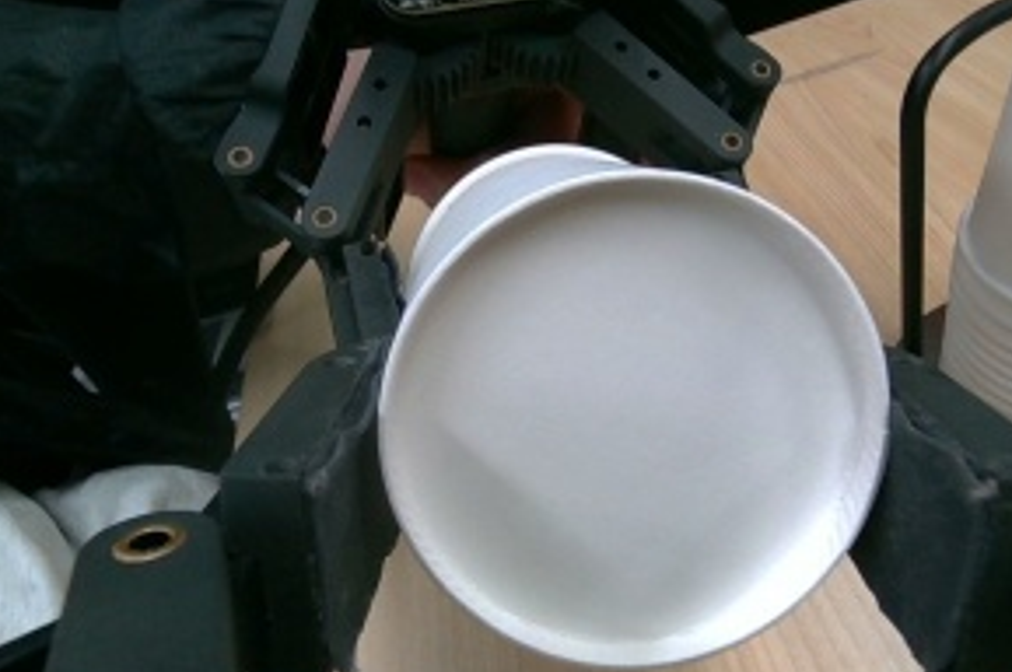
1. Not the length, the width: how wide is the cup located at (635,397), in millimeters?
Approximately 53 millimeters.
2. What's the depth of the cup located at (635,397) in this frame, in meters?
Approximately 0.083 meters.
